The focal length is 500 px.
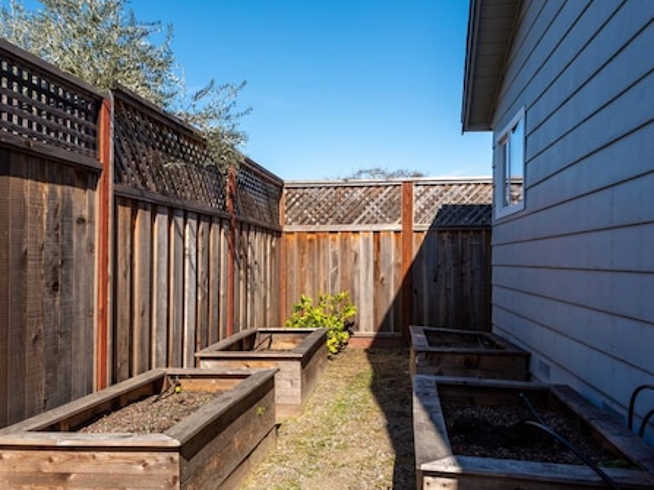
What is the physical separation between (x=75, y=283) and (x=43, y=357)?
45cm

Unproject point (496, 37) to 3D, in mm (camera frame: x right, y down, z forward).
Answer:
(1716, -2101, 5344)

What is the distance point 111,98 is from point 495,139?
4.46 m

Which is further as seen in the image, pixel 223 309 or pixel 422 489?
pixel 223 309

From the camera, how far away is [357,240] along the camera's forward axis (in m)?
7.75

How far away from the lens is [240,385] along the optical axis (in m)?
3.02

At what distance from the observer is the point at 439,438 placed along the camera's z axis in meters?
2.20

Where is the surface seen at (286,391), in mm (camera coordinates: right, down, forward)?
(-354, 1254, 4235)

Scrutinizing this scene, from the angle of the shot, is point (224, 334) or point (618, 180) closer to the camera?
point (618, 180)

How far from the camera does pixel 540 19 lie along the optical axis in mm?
4179

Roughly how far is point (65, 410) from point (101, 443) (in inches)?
22.8

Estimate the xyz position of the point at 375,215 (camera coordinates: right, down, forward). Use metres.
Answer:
(0.73, -0.43, 7.78)

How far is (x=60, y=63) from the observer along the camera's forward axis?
322 cm

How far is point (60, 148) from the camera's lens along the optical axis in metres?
2.66

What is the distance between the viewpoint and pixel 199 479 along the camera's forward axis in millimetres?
2189

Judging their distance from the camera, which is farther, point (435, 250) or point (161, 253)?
point (435, 250)

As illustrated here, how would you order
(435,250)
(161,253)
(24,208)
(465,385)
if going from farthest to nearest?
1. (435,250)
2. (161,253)
3. (465,385)
4. (24,208)

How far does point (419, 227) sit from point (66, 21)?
5.39m

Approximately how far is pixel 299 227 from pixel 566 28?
494 centimetres

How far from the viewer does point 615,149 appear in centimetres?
267

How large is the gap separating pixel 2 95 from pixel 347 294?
5.73 meters

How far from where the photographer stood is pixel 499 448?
7.94 feet

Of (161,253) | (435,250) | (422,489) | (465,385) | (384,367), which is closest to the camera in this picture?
(422,489)
